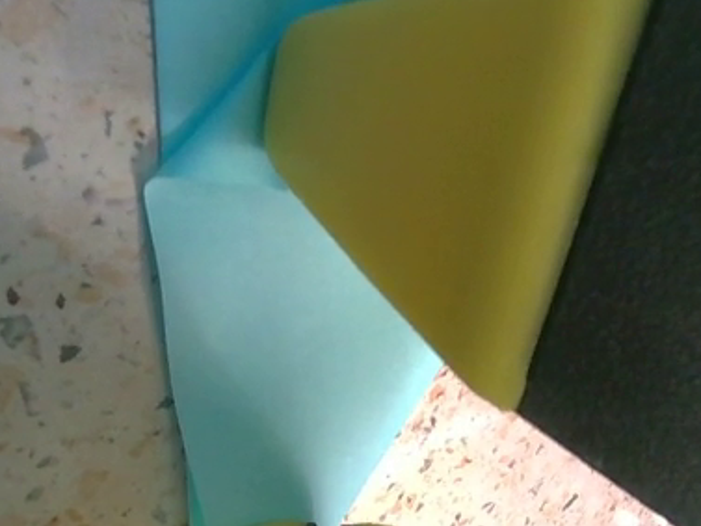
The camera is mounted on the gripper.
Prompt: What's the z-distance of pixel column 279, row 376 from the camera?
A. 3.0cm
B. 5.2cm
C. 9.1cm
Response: C

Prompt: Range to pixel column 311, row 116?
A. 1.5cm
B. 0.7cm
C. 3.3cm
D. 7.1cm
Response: D

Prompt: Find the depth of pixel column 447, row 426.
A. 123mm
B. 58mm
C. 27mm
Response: A

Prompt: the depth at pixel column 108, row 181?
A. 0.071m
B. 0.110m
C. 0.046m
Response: A

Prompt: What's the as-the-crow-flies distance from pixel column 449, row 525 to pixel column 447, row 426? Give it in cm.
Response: 2.4cm.

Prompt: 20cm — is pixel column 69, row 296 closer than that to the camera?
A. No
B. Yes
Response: B

